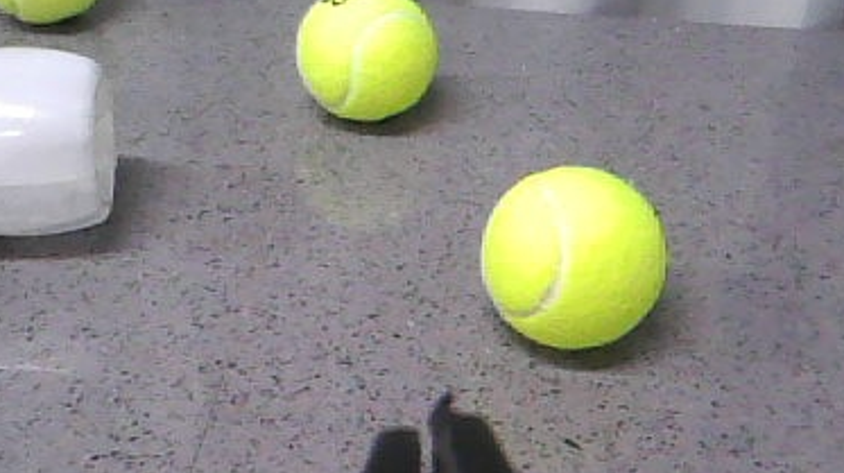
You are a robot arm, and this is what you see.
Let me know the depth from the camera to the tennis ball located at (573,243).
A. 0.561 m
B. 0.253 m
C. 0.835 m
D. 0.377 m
D
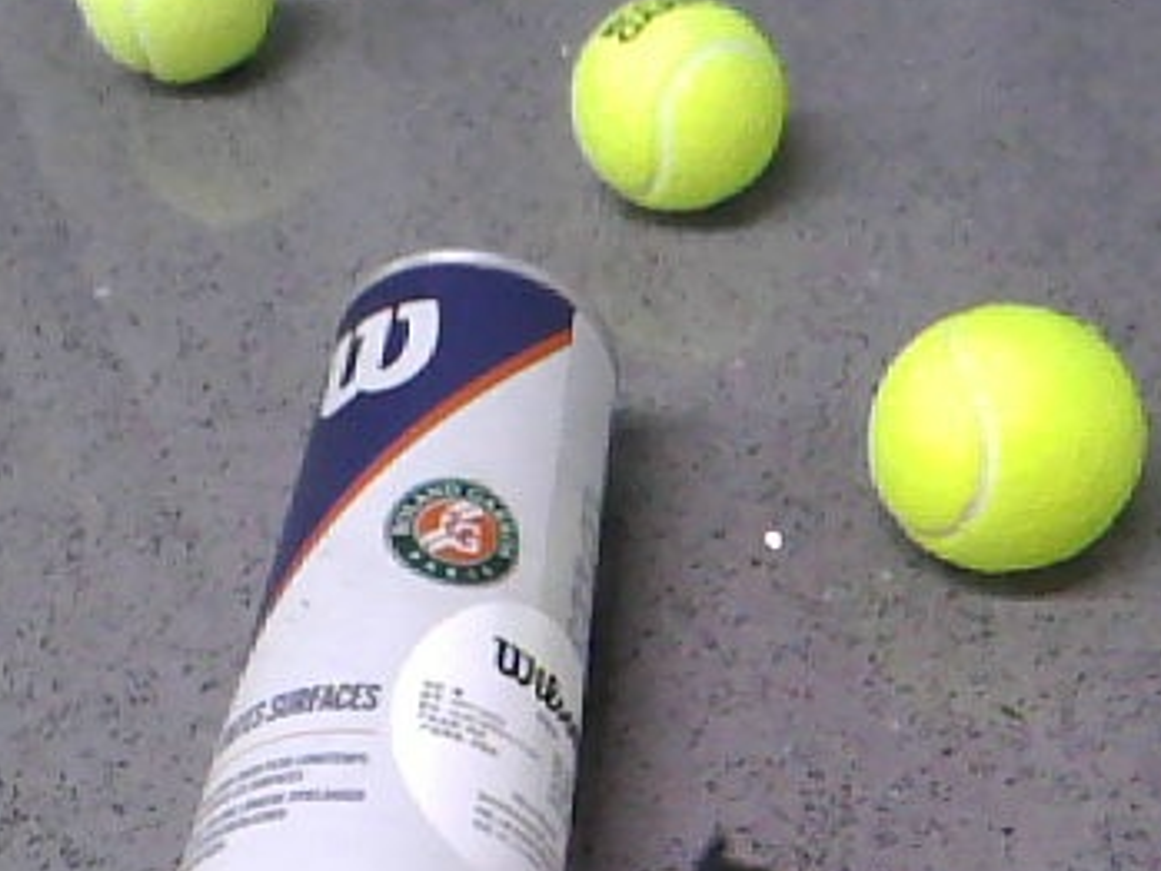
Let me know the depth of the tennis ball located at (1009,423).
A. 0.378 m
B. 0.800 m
A
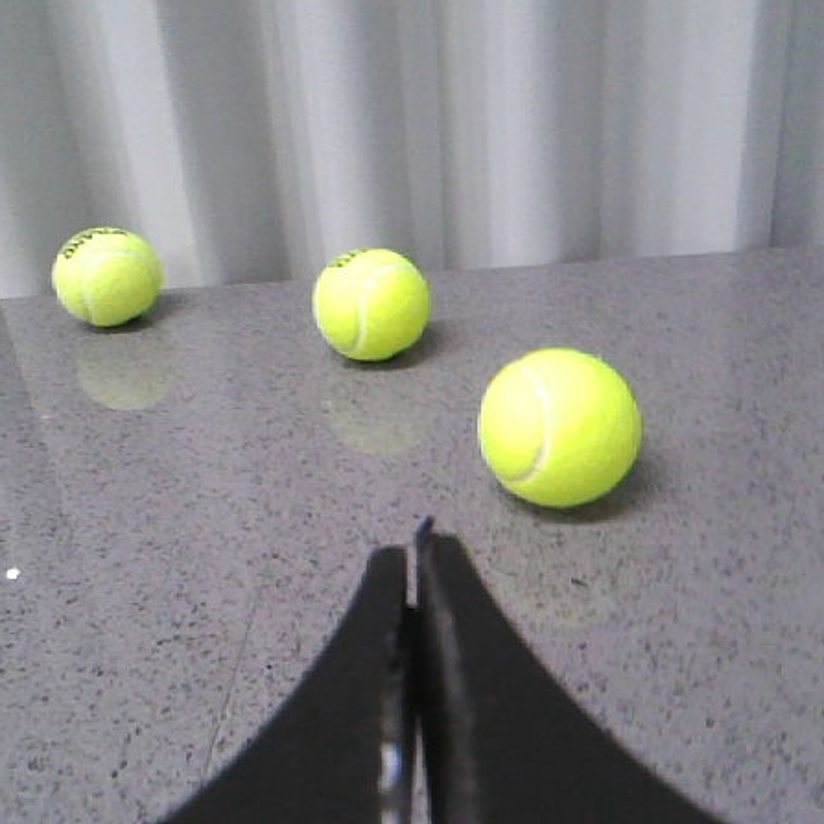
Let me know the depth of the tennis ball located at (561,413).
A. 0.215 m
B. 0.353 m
B
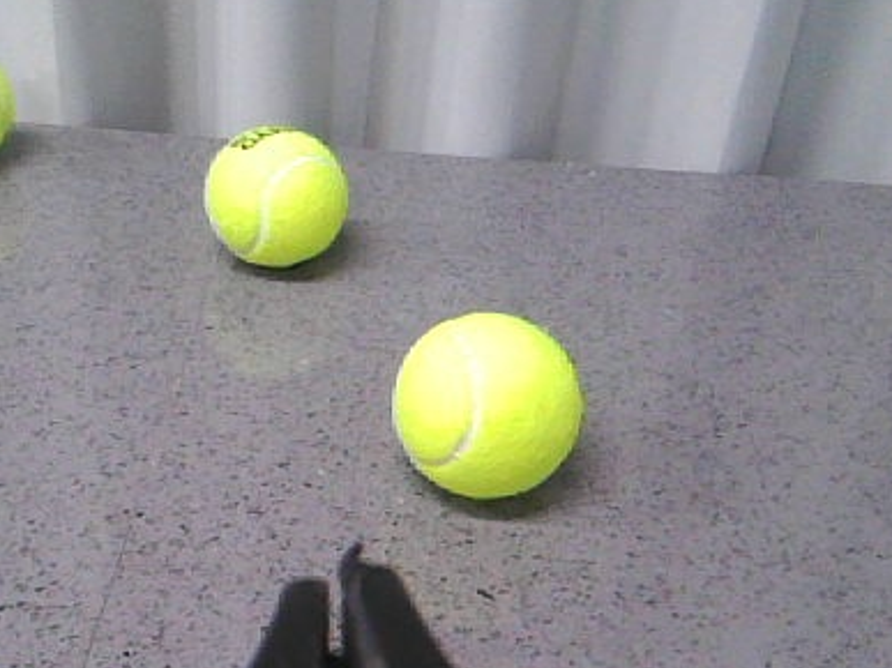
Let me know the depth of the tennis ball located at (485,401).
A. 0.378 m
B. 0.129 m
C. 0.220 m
A
